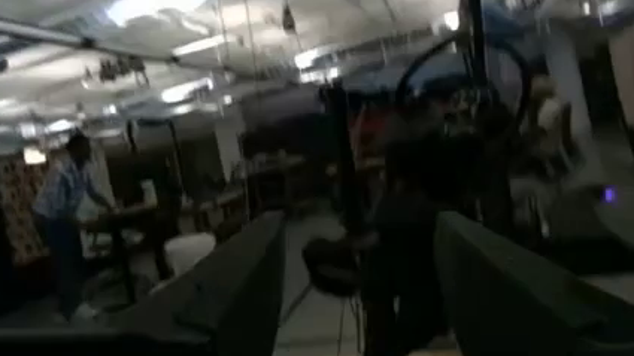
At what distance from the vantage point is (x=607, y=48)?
512.2cm

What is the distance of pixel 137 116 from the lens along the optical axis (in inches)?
211.77

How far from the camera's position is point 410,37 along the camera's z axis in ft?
17.903

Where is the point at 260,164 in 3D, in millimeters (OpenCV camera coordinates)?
(-642, -159, 5480)

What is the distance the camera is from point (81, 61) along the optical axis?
5289 millimetres

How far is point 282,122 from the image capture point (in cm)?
549.3

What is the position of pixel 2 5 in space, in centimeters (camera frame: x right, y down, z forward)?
(-267.4, -146.9, 398.1)

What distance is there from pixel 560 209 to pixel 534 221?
0.461 ft

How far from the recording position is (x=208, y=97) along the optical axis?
5449 mm

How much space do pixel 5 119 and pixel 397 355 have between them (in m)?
6.016

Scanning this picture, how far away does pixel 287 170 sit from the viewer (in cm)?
550.1

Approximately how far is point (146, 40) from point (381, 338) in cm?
483.7

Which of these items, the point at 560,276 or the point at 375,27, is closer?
the point at 560,276

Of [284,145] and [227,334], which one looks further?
[284,145]

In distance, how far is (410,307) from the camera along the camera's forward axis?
375mm

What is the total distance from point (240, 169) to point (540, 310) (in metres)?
5.468

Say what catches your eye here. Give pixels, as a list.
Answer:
- person [64, 221]

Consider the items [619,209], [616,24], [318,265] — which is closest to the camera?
[318,265]
